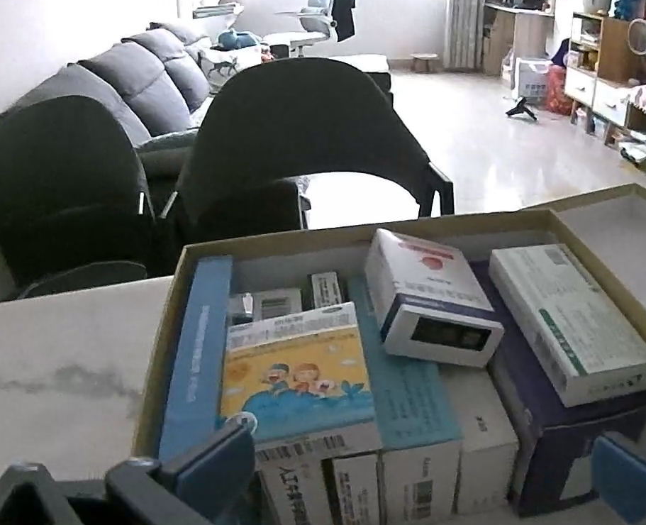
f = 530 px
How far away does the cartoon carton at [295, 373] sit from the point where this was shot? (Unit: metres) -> 0.221
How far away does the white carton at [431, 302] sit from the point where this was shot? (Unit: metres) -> 0.252
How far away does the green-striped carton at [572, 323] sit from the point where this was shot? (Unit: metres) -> 0.232
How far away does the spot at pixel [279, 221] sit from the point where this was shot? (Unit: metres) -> 1.193
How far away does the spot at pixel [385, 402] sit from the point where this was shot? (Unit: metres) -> 0.240
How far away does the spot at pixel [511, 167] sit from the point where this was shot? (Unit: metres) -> 2.511
